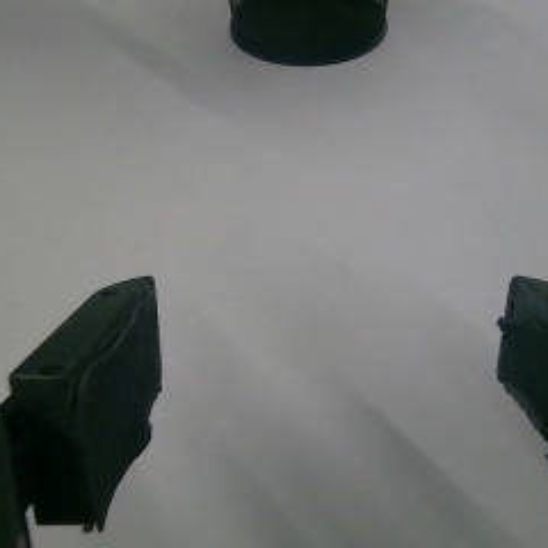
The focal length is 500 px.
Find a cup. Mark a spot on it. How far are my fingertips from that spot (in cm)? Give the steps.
Where the fingertips would meet: pixel (327, 312), depth ≈ 11.2 cm
Cup: pixel (304, 28), depth ≈ 22.5 cm
Ahead = object depth - fingertip depth = 22.5 - 11.2 = 11.3 cm
Right of the fingertips ≈ -0.1 cm
Down from the fingertips ≈ -12.1 cm
Straight-line distance = sqrt(ahead^2 + right^2 + down^2) = sqrt(11.3^2 + (-0.1)^2 + (-12.1)^2) = 16.6 cm
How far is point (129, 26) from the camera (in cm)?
26.8
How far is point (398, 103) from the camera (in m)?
0.214
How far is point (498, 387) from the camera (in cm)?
13.1
